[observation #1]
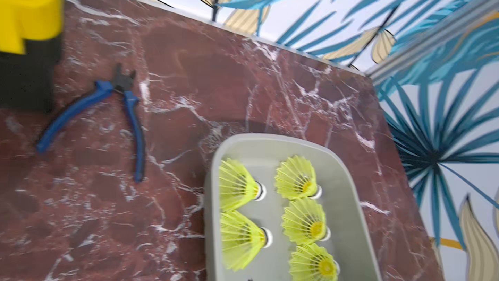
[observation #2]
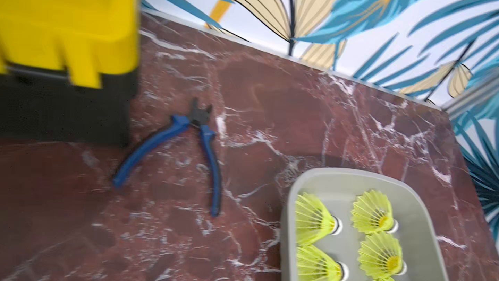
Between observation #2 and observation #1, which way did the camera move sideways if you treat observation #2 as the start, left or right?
Right
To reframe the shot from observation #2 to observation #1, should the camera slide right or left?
Right
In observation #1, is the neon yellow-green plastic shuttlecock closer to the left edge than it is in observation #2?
Yes
